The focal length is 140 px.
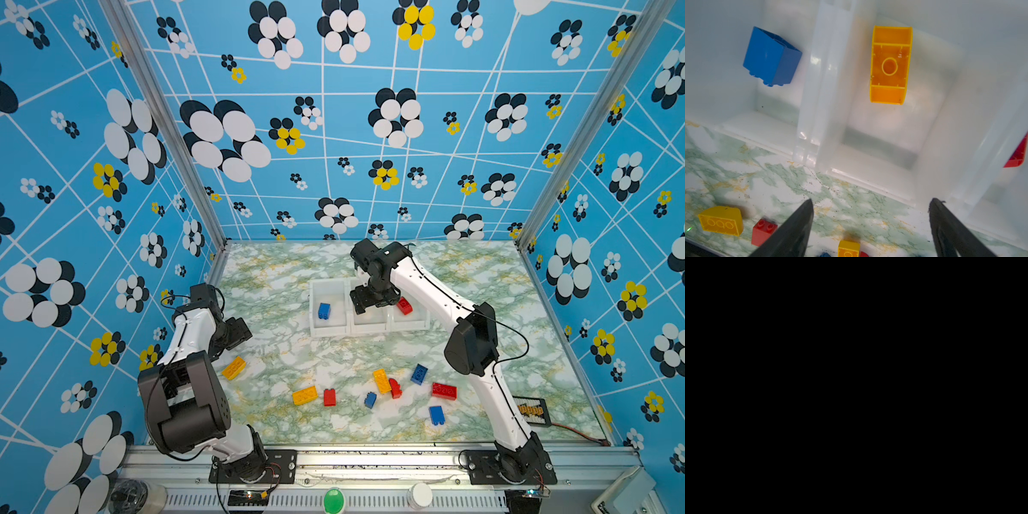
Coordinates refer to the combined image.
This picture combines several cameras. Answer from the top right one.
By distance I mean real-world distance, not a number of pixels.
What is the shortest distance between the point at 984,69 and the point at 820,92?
0.125m

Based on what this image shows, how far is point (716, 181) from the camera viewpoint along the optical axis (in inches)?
10.26

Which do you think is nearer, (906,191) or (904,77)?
(904,77)

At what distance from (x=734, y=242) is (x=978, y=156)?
417 millimetres

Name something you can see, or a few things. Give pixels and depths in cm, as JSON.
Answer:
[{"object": "yellow brick", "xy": [890, 65], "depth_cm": 11.6}]

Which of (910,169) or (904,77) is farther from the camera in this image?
(910,169)

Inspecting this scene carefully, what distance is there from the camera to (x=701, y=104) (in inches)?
5.68

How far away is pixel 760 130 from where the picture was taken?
0.173 meters

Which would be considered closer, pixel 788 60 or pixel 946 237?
pixel 946 237

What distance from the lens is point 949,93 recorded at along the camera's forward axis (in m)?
0.147

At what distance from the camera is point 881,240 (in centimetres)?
23.3

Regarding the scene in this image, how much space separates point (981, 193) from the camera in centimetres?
9.5

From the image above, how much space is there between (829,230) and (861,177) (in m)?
0.154

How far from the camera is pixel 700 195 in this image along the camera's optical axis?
0.278 m

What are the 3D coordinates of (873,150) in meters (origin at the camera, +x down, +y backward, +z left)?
(0.027, -0.186, -0.024)

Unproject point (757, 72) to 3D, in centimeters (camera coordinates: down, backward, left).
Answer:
(-5.2, -15.1, 9.7)

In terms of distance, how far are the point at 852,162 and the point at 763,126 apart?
0.367 ft

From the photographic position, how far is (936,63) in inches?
5.62
